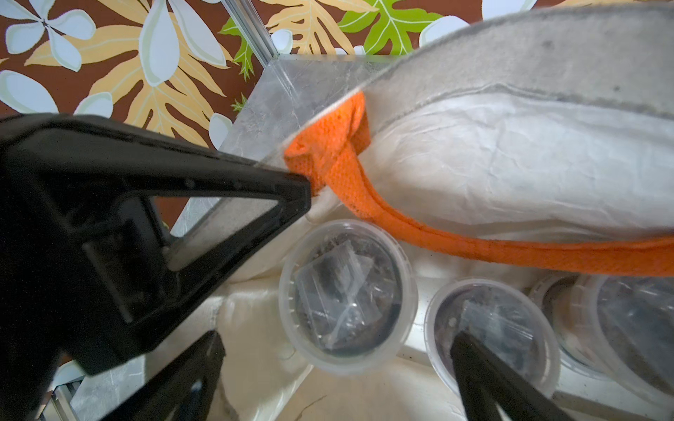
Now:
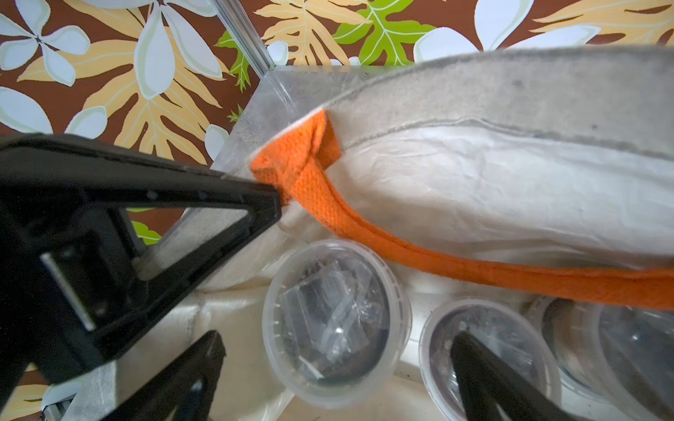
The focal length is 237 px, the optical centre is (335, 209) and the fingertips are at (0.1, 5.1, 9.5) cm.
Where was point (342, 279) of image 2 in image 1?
[355, 257]
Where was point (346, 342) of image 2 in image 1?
[359, 315]
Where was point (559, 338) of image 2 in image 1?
[558, 318]
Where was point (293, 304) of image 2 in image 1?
[307, 281]
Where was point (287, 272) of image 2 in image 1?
[300, 251]
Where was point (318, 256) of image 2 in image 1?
[331, 235]
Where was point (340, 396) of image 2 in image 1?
[354, 364]
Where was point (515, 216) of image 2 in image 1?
[526, 189]
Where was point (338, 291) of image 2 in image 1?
[351, 268]
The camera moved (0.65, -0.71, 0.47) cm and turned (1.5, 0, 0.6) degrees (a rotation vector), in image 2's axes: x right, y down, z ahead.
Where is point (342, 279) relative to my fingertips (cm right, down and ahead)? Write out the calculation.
In image 1: (355, 257)
Lens distortion: small, but non-square pixels can throw off triangulation
Estimated depth ≈ 11.6 cm
Right of the camera ≈ 0.4 cm
Down from the camera ≈ 3.2 cm
From the fingertips = (right, down, depth) - fingertips = (0.4, 3.2, 11.6) - (0.1, 5.1, 9.5) = (0.3, -1.9, 2.1) cm
Would closing now pinch that exact spot? no
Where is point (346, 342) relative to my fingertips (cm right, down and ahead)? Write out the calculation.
In image 1: (359, 315)
Lens distortion: small
Corrected for the turn = (359, 315) rotated by (-1.5, 0, -0.6) degrees = (360, 322)
Disparity in y = 322 - 342 = -20 px
Pixels from centre = 322 - 209 = 113 px
Depth = (focal length × move down - pixels from centre × move ahead) / disparity = (237 × (-0.71) - 113 × 0.47) / (-20) = (-168.27 - 53.11) / (-20) = -221.38 / (-20) = 11.1 cm
Right of the camera ≈ 0.5 cm
Down from the camera ≈ 5.8 cm
From the fingertips = (right, down, depth) - fingertips = (0.5, 5.8, 11.1) - (0.1, 5.1, 9.5) = (0.4, 0.7, 1.6) cm
Would closing now pinch that exact spot? maybe
